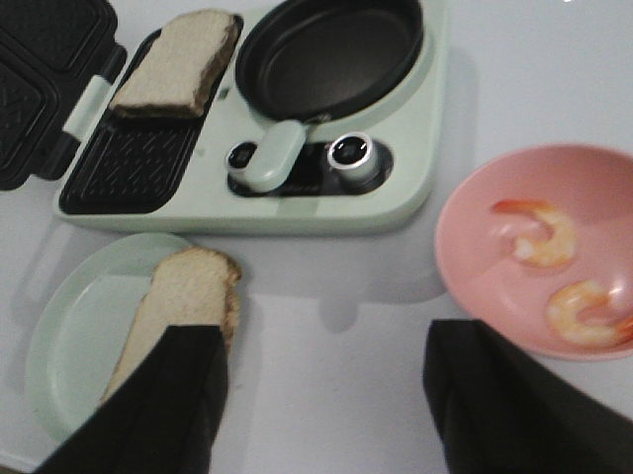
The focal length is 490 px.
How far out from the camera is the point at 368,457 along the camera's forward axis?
0.30 metres

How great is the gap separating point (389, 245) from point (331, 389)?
4.43 inches

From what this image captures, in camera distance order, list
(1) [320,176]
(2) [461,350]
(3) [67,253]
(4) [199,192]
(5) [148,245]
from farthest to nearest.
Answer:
(3) [67,253], (5) [148,245], (4) [199,192], (1) [320,176], (2) [461,350]

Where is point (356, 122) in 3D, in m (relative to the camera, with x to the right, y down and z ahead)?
(0.032, -0.076, 0.361)

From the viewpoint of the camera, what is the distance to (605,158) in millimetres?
281

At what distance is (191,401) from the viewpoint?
0.09 metres

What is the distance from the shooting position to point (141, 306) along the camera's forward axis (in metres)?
0.38

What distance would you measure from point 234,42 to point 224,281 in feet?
0.79

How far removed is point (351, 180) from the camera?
32.6 centimetres

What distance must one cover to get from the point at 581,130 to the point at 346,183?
178 mm

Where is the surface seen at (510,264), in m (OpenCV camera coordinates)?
(0.126, 0.025, 0.312)

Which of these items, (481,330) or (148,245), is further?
(148,245)

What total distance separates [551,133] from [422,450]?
0.795ft

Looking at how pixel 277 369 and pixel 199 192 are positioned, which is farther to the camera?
pixel 199 192

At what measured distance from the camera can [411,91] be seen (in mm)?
357

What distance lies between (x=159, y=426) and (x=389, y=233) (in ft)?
1.00

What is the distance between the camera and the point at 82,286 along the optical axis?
452 millimetres

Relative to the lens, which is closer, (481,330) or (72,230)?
(481,330)

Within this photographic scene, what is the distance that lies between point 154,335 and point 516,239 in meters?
0.26

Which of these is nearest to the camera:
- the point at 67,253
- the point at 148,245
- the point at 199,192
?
the point at 199,192

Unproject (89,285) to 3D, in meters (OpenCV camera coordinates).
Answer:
(-0.208, 0.056, 0.454)

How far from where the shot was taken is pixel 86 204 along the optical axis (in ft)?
1.43

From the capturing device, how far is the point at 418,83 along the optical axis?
35.9 cm
